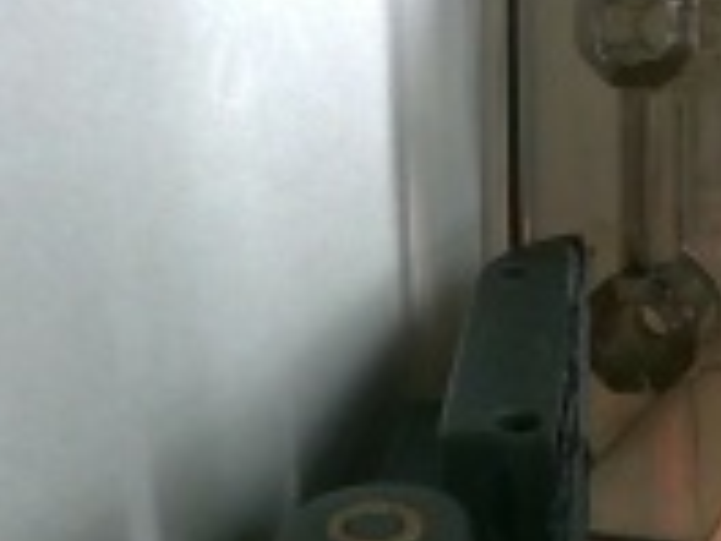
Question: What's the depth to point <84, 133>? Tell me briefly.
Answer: The camera's distance to point <84, 133> comes out to 6.8 cm.

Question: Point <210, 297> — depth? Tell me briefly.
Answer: Point <210, 297> appears at a camera distance of 7.8 cm.

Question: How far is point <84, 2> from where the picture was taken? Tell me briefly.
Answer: From the lens, point <84, 2> is about 6.7 cm away.

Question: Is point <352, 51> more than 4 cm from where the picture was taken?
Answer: yes

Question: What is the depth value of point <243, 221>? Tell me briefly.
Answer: From the lens, point <243, 221> is about 8.1 cm away.

